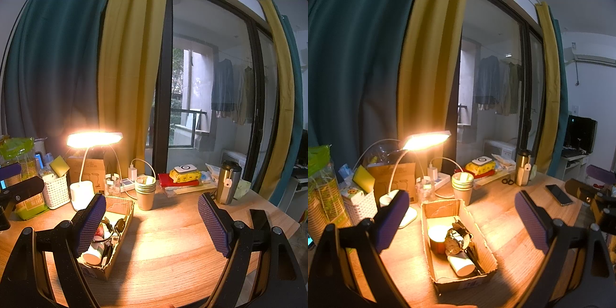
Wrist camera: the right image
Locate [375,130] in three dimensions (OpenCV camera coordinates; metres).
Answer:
(-0.307, -0.083, 0.450)

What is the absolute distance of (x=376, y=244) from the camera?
55 mm

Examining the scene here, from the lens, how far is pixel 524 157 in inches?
23.15

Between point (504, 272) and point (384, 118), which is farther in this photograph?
point (384, 118)

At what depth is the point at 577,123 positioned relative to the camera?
1.46 metres

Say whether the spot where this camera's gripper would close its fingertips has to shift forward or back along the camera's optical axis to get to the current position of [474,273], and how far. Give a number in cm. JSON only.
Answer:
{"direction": "forward", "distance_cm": 10.6}

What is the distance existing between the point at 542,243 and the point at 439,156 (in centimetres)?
59.9

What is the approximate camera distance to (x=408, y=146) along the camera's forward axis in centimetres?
26.1

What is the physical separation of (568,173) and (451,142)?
55.00 inches

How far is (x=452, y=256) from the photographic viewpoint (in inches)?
10.03

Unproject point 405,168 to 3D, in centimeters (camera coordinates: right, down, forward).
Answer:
(-17.9, 4.5, 43.5)

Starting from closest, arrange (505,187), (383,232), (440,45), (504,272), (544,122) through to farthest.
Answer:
(383,232)
(504,272)
(440,45)
(505,187)
(544,122)

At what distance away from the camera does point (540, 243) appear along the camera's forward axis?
0.212ft

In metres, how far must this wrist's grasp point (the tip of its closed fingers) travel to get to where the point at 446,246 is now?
0.22

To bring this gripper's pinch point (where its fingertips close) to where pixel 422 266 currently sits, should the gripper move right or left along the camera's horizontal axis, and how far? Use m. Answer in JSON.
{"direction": "left", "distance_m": 0.090}

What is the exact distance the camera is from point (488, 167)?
2.296ft

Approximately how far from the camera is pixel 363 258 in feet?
0.14

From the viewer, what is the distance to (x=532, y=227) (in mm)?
77

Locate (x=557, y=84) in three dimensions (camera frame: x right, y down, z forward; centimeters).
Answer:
(88.3, -63.9, 100.6)

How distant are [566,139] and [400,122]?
193.9cm

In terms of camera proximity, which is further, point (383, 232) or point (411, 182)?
point (411, 182)

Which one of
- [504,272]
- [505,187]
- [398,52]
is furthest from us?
[505,187]

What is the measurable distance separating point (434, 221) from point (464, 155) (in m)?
0.73

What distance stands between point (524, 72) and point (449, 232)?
54.08 inches

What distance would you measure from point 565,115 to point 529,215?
1364 millimetres

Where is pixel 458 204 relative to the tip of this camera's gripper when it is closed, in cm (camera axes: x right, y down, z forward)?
(-1.0, 12.4, 30.6)

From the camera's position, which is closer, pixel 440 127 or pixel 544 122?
pixel 440 127
